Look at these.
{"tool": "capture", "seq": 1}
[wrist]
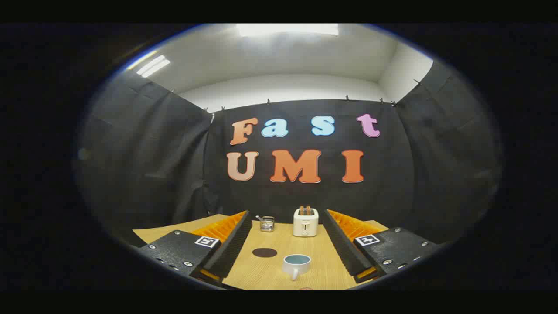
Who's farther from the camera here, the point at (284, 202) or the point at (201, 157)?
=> point at (201, 157)
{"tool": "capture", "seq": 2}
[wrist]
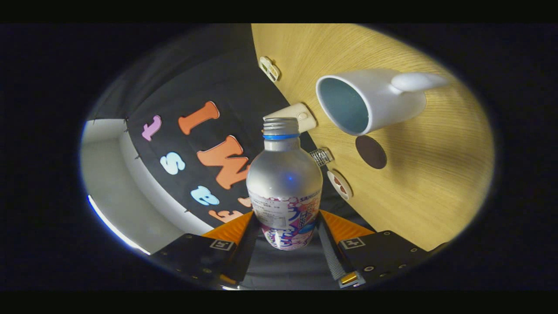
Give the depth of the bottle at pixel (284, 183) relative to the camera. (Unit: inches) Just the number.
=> 3.8
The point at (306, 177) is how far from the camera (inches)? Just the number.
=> 3.9
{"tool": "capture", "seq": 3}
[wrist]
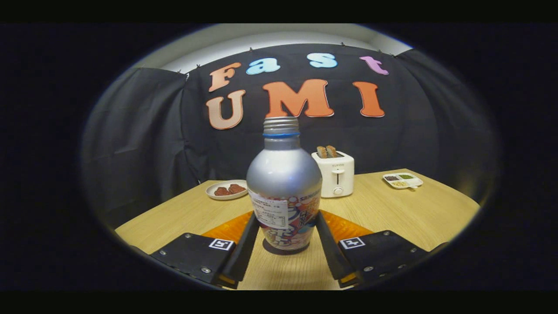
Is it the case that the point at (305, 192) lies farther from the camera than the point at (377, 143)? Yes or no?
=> no
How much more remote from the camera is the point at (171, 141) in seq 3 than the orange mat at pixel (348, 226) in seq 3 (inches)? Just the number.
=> 26.2
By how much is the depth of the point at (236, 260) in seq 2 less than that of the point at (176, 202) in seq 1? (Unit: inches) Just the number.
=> 33.3
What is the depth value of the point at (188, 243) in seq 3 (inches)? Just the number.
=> 2.5
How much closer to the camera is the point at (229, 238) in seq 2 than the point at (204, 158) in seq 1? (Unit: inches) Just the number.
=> 42.9
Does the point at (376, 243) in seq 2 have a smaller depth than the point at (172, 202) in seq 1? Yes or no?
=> yes
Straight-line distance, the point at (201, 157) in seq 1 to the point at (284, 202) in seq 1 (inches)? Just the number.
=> 34.1
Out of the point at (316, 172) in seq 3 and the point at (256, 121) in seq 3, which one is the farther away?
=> point at (256, 121) in seq 3
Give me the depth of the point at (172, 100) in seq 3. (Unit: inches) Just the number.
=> 27.8
